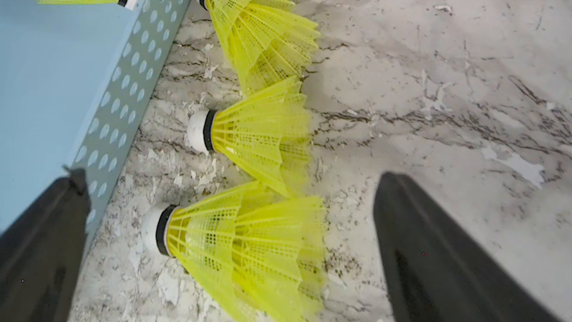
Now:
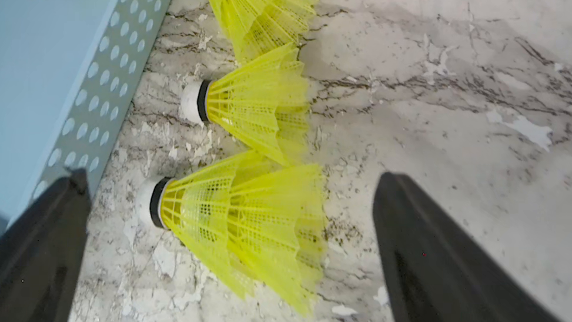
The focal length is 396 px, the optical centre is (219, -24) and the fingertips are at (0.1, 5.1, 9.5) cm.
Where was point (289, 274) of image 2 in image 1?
[291, 305]
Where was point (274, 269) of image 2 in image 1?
[276, 299]
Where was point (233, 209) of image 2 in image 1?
[237, 239]
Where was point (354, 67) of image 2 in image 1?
[355, 101]
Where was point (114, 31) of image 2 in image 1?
[126, 61]
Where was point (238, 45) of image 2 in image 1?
[243, 76]
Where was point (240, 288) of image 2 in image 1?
[242, 317]
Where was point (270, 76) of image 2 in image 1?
[274, 109]
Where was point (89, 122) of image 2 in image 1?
[100, 150]
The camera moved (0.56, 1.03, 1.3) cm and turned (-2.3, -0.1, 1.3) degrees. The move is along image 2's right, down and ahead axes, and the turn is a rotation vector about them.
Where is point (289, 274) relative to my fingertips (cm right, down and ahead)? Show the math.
In image 1: (291, 305)
Lens distortion: small
With the camera's turn undone = (291, 305) rotated by (2.3, 0.1, -1.3) degrees = (296, 277)
Disparity in x = 296 - 289 = 7 px, too small to triangulate
Estimated depth ~ 18.6 cm
Right of the camera ~ 3.3 cm
Down from the camera ~ 13.1 cm
Offset = (right, down, depth) - fingertips = (3.3, 13.1, 18.6) - (0.1, 5.1, 9.5) = (3.2, 8.0, 9.1) cm
Between the fingers? no
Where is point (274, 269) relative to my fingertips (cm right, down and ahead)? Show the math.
In image 1: (276, 299)
Lens distortion: small
With the camera's turn undone = (276, 299) rotated by (2.3, 0.1, -1.3) degrees = (282, 272)
Disparity in x = 282 - 274 = 8 px, too small to triangulate
Estimated depth ~ 18.8 cm
Right of the camera ~ 2.6 cm
Down from the camera ~ 13.0 cm
Offset = (right, down, depth) - fingertips = (2.6, 13.0, 18.8) - (0.1, 5.1, 9.5) = (2.5, 7.9, 9.3) cm
Between the fingers? no
